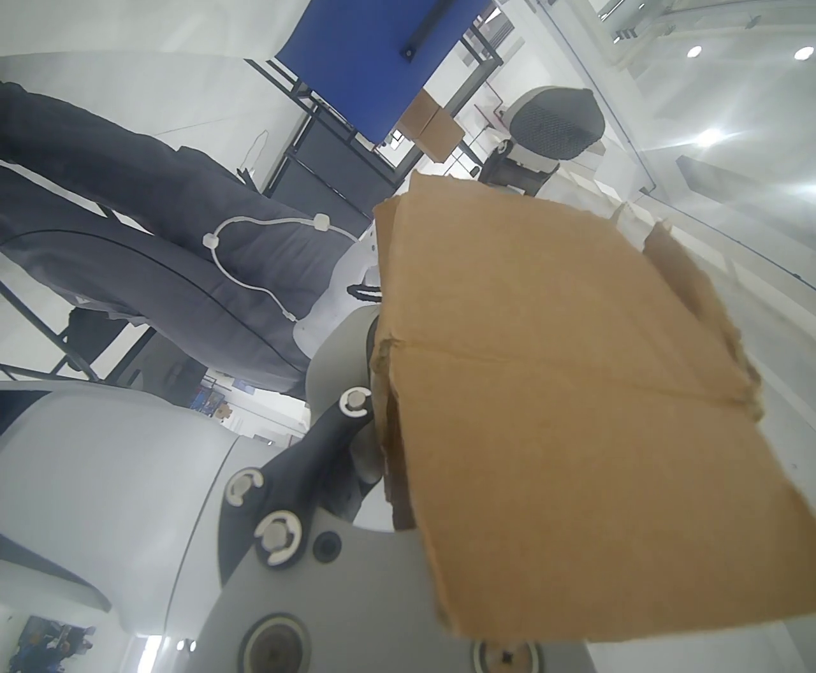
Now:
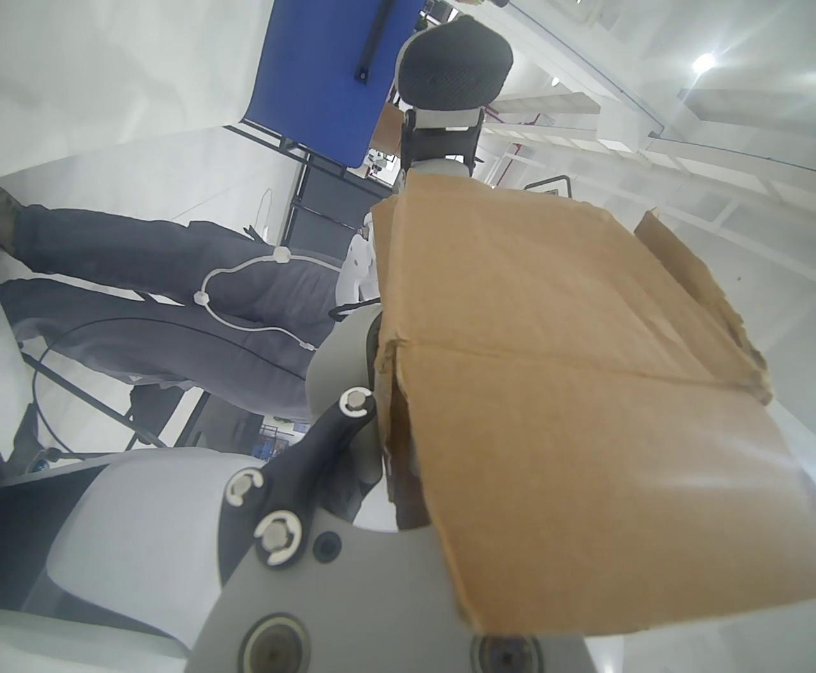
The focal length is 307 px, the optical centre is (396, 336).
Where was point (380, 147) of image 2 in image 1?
[403, 130]
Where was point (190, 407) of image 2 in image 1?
[131, 341]
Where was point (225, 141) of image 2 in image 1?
[236, 70]
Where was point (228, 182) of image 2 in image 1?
[225, 112]
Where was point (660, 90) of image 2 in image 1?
[663, 151]
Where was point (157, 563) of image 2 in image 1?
[89, 509]
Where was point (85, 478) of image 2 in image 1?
[18, 404]
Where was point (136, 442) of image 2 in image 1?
[65, 365]
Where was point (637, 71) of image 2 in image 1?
[648, 126]
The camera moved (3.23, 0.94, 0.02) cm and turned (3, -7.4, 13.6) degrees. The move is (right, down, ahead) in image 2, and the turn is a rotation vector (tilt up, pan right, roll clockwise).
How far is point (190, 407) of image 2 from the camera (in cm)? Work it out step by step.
Match in image 1: (131, 341)
Lens distortion: too large to triangulate
Estimated depth ≈ 148.4 cm
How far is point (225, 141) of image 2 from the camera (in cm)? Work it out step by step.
Match in image 1: (236, 70)
Lens distortion: too large to triangulate
Estimated depth ≈ 183.9 cm
